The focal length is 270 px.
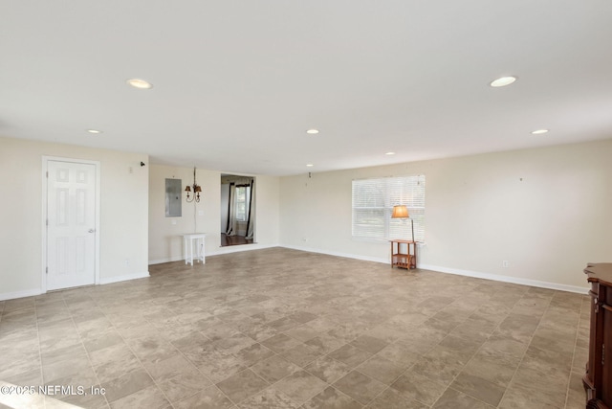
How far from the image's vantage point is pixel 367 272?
584 centimetres

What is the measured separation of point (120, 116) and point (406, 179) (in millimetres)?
5630

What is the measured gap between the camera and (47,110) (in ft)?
9.51

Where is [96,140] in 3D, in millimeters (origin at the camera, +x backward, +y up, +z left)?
(-4250, 1006, 3297)

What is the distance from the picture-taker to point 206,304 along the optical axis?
13.0ft

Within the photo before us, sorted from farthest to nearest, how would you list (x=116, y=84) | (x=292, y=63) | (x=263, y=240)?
(x=263, y=240), (x=116, y=84), (x=292, y=63)

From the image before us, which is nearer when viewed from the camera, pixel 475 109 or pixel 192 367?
pixel 192 367

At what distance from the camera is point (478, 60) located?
1.88 meters

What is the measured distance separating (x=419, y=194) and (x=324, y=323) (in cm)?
411

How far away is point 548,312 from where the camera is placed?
3.62m

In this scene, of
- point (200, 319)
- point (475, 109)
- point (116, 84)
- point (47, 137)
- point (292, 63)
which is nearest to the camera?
point (292, 63)

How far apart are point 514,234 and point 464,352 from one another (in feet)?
11.0

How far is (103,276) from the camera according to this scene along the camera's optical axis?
4996mm

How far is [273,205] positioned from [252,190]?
0.91 meters

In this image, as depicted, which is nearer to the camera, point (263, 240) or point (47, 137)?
point (47, 137)

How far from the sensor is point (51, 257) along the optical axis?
450 centimetres

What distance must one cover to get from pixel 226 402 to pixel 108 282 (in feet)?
14.3

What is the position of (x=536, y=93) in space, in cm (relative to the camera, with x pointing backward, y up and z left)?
(-244, 100, -208)

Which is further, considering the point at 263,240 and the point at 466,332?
the point at 263,240

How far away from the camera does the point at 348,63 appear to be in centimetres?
192

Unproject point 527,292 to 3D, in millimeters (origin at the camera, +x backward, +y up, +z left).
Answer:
(-4441, -1444, -3634)

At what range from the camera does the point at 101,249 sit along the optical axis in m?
4.95

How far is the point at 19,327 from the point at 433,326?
489 cm
